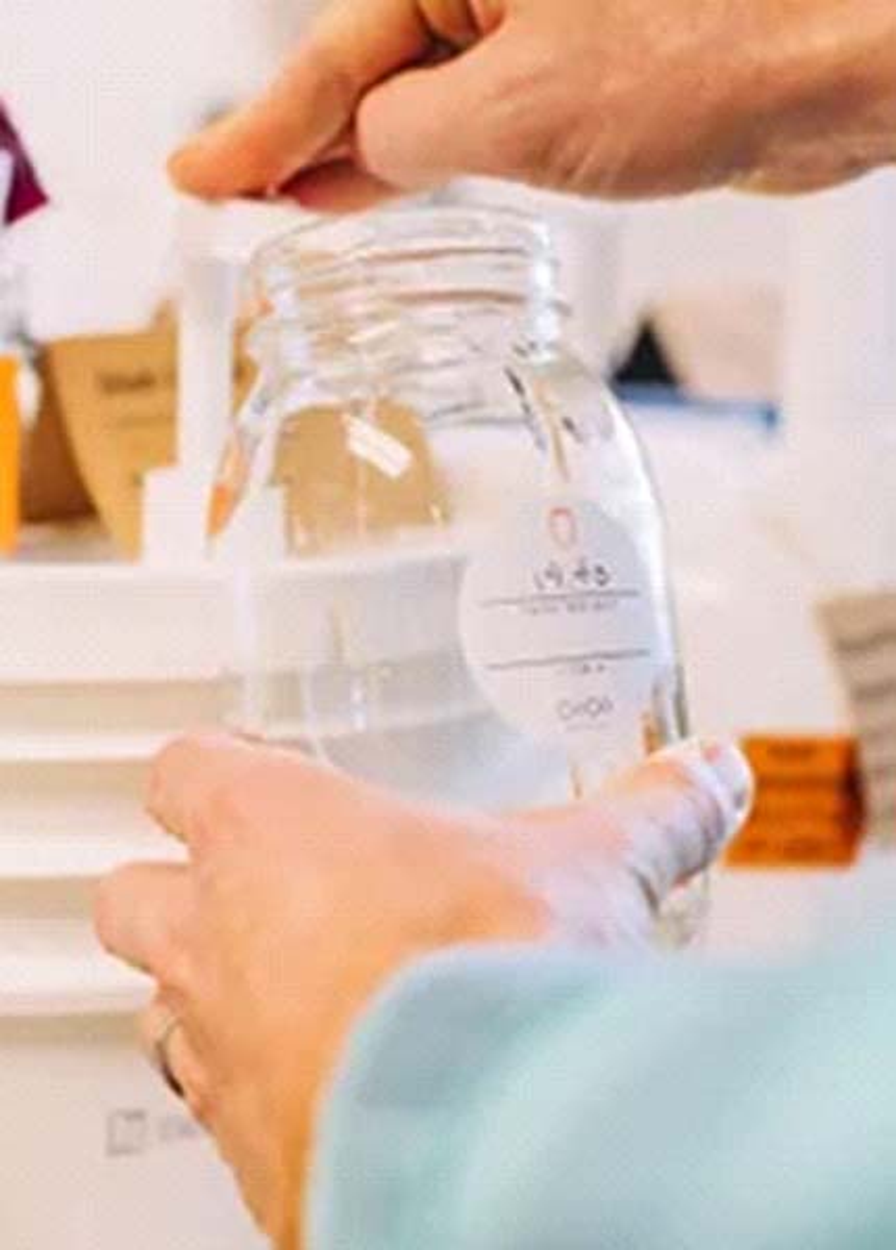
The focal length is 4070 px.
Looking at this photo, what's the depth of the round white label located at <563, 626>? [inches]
32.8 in
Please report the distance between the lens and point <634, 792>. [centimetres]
74.0 cm
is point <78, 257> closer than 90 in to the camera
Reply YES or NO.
YES
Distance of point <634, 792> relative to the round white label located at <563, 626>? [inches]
3.8 in
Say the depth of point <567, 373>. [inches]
35.0 in
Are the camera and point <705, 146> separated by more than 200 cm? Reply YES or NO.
NO
